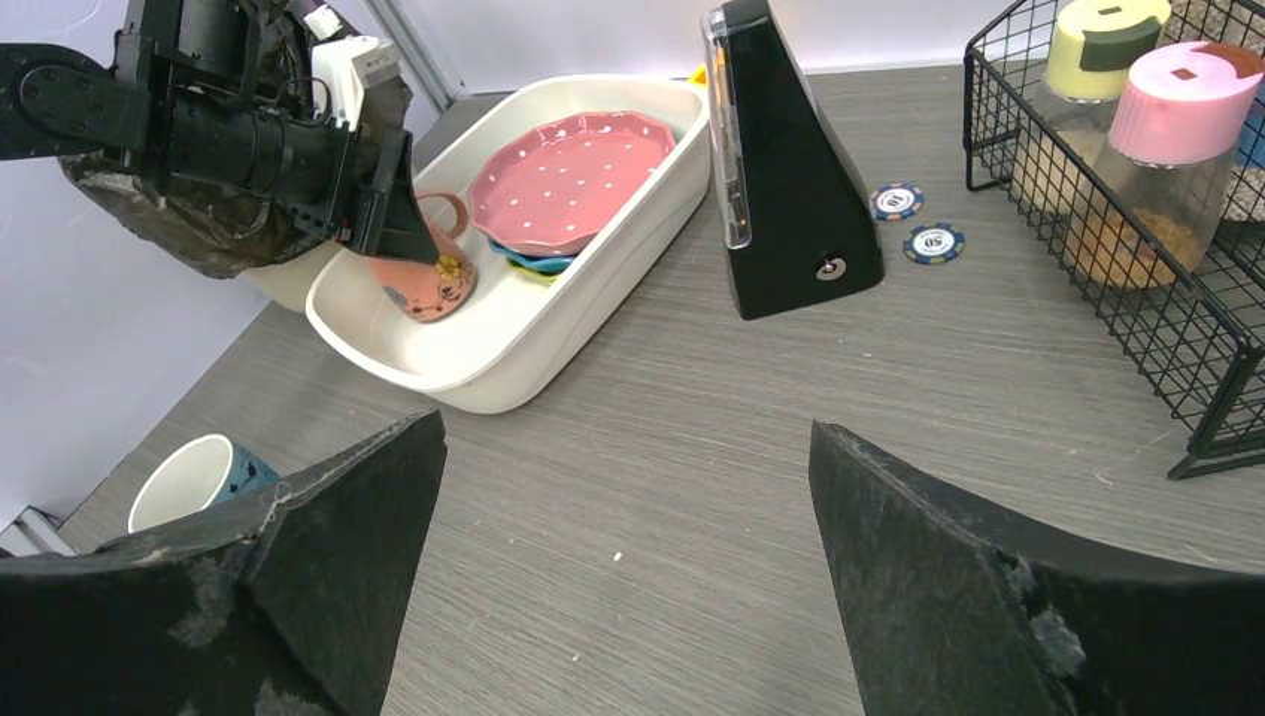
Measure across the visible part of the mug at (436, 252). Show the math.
Actual size ≈ 11.0 cm
Edge pixels: (397, 306), (467, 212)
Size in pixels = sqrt((467 - 397)^2 + (306 - 212)^2) = 117 px
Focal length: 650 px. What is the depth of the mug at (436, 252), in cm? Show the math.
Depth = focal length * actual size / size in pixels = 650 * 11.0 / 117 = 61.1 cm
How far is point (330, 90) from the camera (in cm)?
48.6
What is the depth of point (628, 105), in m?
0.626
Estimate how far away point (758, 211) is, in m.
0.411
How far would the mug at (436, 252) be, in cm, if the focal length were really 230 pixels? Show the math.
Depth = focal length * actual size / size in pixels = 230 * 11.0 / 117 = 21.6 cm
